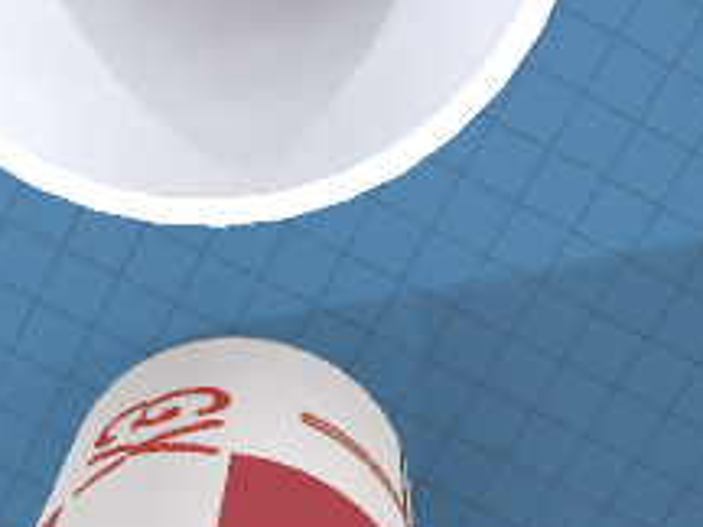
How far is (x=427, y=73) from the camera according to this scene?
0.137m

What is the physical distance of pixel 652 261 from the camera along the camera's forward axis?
0.725ft

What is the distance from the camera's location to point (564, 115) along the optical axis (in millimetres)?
211

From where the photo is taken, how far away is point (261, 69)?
0.542 ft

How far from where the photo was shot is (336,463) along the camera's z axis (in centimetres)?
19.3

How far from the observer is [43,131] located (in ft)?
0.438

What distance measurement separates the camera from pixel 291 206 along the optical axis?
0.429ft

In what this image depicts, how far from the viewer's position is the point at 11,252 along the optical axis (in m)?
0.220

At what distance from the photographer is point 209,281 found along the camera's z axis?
22.2cm
